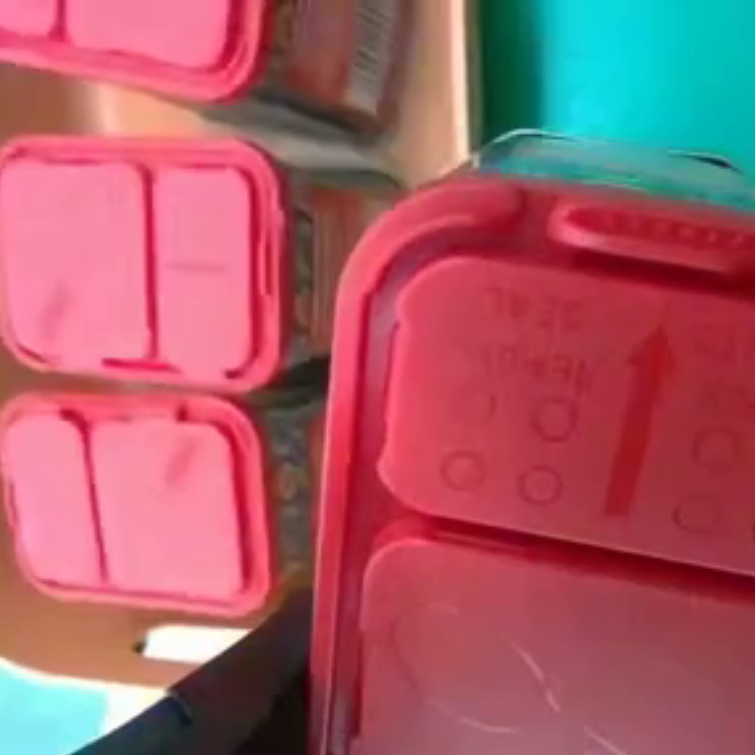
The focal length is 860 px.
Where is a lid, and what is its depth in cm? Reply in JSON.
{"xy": [135, 474], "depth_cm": 15.5}
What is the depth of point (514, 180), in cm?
6.1
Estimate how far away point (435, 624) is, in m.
0.072
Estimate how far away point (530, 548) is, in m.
0.070
